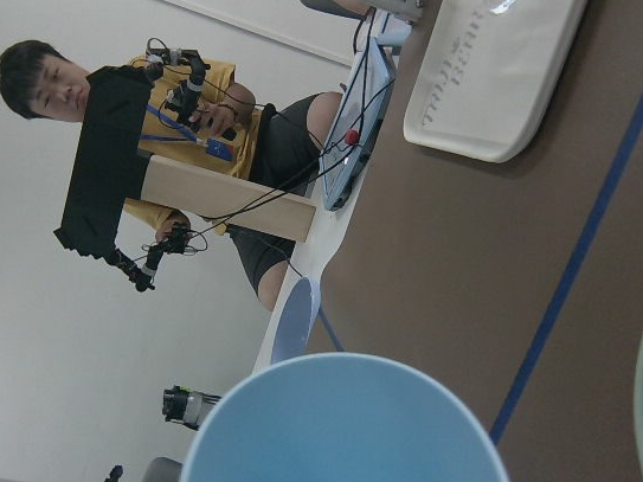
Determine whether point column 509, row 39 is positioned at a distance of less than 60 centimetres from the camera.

yes

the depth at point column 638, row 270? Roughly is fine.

approximately 27 centimetres

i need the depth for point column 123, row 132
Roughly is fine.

approximately 117 centimetres

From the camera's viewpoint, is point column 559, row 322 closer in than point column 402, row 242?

yes

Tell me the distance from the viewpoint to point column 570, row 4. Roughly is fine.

approximately 35 centimetres

